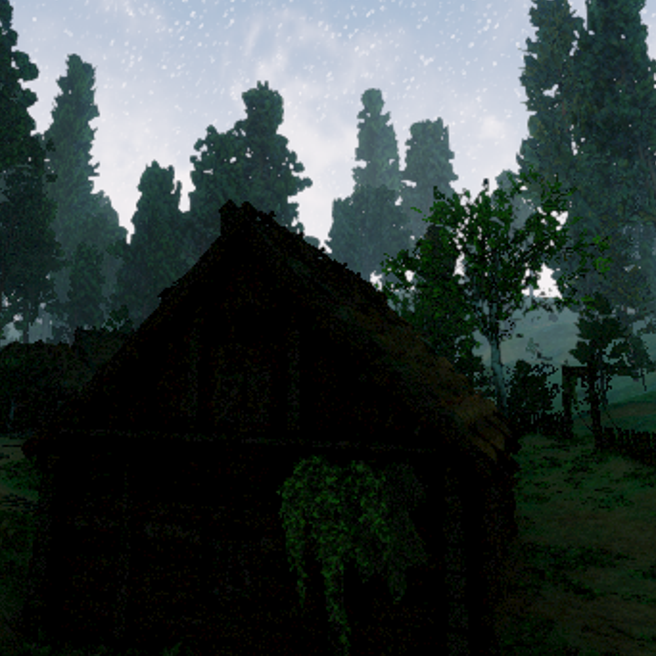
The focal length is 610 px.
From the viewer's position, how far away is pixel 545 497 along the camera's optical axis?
25097mm

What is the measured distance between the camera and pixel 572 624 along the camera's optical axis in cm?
1396

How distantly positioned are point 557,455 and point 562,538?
9103mm

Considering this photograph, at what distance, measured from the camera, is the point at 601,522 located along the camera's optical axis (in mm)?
22035

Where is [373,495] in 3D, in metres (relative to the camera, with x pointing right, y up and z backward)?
(0.66, -2.57, -10.61)

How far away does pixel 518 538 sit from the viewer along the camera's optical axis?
70.4ft

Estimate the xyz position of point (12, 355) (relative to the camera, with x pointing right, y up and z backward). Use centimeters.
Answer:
(-2383, -175, -4529)

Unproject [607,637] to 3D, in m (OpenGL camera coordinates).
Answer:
(5.21, -5.67, -13.34)

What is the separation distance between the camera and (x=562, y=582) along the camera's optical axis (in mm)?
16689

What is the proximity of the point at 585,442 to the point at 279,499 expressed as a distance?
24.7 metres

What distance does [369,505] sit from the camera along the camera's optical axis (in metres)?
10.6

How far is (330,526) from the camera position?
10.8 metres

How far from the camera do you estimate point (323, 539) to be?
424 inches

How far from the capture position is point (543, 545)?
793 inches

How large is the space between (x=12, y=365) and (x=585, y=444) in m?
35.5

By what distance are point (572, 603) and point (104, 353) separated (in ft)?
147

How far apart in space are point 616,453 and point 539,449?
3.73 meters
